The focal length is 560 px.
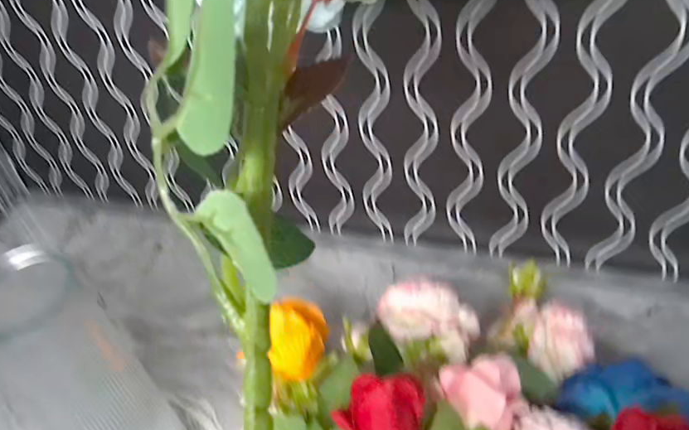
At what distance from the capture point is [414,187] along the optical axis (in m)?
0.56

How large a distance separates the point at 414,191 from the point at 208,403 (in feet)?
0.89

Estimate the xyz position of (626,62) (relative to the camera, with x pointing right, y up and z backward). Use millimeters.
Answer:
(192, 97, -443)

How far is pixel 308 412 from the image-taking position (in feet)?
1.24

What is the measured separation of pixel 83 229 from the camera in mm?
641

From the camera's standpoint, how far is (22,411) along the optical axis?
462 mm

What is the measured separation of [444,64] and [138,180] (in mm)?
396

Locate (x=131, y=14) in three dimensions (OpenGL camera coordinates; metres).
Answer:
(-0.210, 0.181, -0.535)

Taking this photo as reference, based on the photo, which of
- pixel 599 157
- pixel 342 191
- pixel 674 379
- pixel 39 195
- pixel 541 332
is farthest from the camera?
pixel 39 195

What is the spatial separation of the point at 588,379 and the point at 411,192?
9.22 inches

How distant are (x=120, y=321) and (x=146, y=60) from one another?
25.1cm

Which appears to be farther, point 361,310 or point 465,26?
point 361,310

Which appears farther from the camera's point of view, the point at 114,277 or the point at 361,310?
the point at 114,277

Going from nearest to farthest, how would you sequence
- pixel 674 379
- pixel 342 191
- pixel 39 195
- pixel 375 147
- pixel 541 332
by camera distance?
1. pixel 541 332
2. pixel 674 379
3. pixel 375 147
4. pixel 342 191
5. pixel 39 195

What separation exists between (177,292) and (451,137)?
29.8 centimetres

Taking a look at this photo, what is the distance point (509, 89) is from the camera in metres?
0.48

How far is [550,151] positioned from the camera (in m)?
0.50

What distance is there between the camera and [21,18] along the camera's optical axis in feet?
1.89

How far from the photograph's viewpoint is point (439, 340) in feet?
1.33

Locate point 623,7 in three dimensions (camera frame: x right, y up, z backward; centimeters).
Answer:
(18.1, 12.7, -42.3)

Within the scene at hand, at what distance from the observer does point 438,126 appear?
1.687 feet

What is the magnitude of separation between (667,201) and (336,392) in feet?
1.01

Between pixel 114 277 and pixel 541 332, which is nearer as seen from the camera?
pixel 541 332
